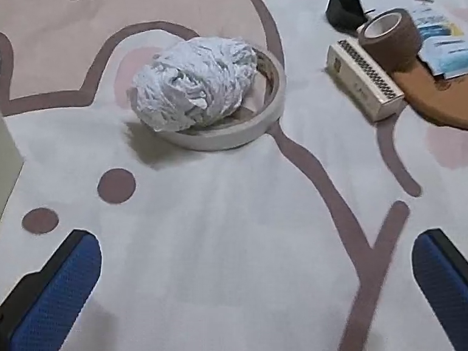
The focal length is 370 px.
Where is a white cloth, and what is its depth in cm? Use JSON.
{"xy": [194, 84], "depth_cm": 17.5}
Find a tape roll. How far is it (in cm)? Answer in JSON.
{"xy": [390, 37], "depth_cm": 22.8}
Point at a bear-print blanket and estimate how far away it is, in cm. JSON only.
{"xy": [255, 344], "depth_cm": 13.4}
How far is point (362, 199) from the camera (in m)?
0.184
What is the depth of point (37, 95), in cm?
20.9
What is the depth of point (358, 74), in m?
0.220
